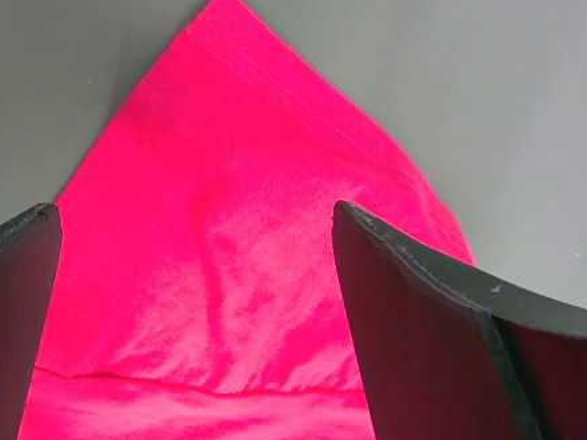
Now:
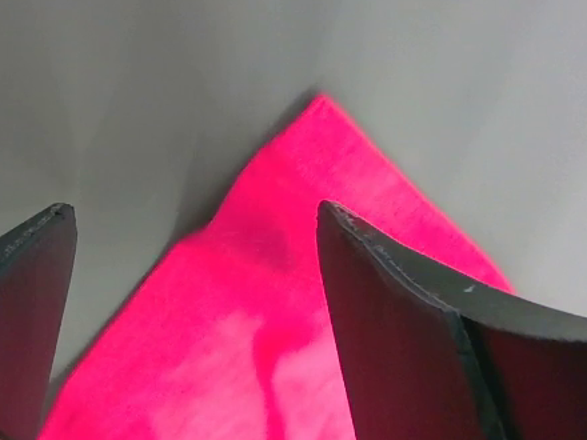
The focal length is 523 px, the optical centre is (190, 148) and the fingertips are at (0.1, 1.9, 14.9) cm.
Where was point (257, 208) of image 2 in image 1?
[179, 83]
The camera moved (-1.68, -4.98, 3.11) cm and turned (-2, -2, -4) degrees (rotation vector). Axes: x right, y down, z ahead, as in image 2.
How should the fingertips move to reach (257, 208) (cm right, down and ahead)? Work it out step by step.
Match in image 1: (179, 83)
Lens distortion: small
With the camera's turn undone = (179, 83) rotated by (2, 2, 4) degrees = (202, 64)
Disparity in y = 64 - 208 = -144 px
Pixels from centre = 64 - 148 = -84 px
Depth = (focal length · move down - pixels from centre · move ahead) / disparity = (523 · (-4.98) - (-84) · 3.11) / (-144) = (-2604.54 - (-261.24)) / (-144) = -2343.3 / (-144) = 16.3 cm
Right of the camera = (x - centre x) · depth / focal length = (257 - 190) · 16.3 / 523 = 2.1 cm
Down from the camera = (y - centre y) · depth / focal length = (208 - 148) · 16.3 / 523 = 1.9 cm
Offset = (right, down, depth) - fingertips = (2.1, 1.9, 16.3) - (0.1, 1.9, 14.9) = (2.0, 0.0, 1.4) cm
If I closed now, would that point be between the fingertips? maybe
